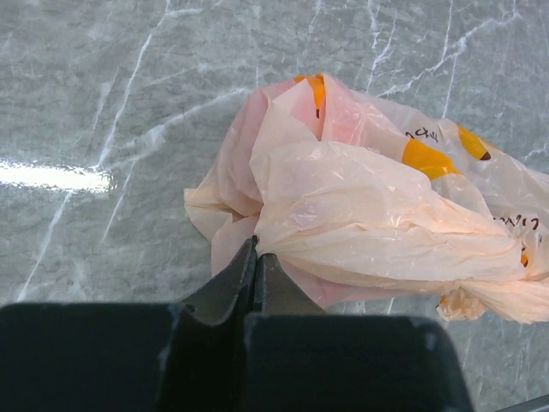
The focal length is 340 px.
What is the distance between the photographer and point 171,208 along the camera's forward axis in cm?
24.0

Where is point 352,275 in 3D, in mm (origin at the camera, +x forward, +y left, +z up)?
(141, -34, -28)

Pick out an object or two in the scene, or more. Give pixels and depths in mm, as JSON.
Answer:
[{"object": "plastic bag", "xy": [368, 207], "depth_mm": 145}]

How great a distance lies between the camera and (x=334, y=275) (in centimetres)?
14.2

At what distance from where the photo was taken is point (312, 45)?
304 millimetres

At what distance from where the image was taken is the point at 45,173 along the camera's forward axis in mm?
208

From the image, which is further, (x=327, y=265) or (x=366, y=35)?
(x=366, y=35)

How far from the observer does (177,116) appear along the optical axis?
247mm

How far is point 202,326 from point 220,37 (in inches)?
10.71

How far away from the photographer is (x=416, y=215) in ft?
0.50

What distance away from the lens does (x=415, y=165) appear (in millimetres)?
207

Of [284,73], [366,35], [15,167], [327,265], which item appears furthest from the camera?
[366,35]

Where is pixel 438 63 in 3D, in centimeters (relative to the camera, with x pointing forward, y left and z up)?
(37.9, -18.9, 16.6)

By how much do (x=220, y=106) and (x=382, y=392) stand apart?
0.26m

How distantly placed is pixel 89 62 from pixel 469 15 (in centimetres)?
43.5

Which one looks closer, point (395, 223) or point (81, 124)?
point (395, 223)

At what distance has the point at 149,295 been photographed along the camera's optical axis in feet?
0.75

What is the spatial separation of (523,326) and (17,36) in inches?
22.59
